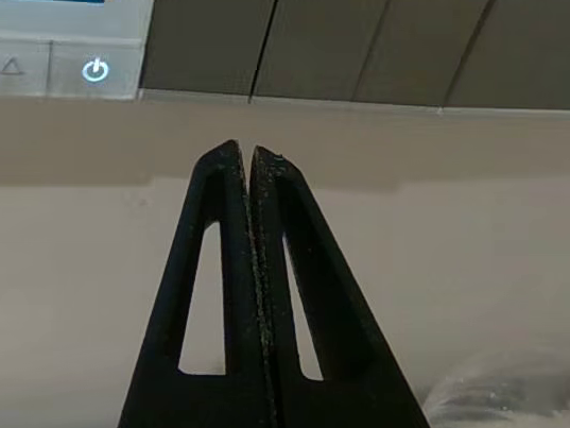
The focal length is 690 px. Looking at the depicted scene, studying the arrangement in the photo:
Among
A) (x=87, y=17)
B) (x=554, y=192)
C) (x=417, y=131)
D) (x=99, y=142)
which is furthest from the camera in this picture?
(x=554, y=192)

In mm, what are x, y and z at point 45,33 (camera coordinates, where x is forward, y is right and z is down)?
(140, -51, -39)

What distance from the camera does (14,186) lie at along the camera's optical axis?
0.188 meters

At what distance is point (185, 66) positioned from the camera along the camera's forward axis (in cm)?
16.1

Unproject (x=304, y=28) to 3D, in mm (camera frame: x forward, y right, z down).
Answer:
(164, 4, -44)

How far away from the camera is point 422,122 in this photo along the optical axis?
0.223 m

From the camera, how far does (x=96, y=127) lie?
0.601ft

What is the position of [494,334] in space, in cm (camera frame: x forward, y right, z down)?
(33.5, 9.5, 5.5)

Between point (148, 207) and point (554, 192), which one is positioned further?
point (554, 192)

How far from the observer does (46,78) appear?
14.8 cm

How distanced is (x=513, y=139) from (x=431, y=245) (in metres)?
0.052

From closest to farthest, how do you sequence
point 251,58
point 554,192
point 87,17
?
point 87,17
point 251,58
point 554,192

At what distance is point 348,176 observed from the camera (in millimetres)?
230

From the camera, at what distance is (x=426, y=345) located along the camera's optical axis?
1.065 feet

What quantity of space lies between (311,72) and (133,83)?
4.5 centimetres

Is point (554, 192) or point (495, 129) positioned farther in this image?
point (554, 192)

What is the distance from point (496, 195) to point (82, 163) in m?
0.151

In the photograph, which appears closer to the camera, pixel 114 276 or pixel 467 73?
pixel 467 73

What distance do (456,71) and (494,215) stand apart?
9.4 centimetres

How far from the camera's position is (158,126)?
0.190 meters

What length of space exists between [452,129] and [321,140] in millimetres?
45

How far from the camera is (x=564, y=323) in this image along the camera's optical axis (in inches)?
13.69

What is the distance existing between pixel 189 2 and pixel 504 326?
0.239 m
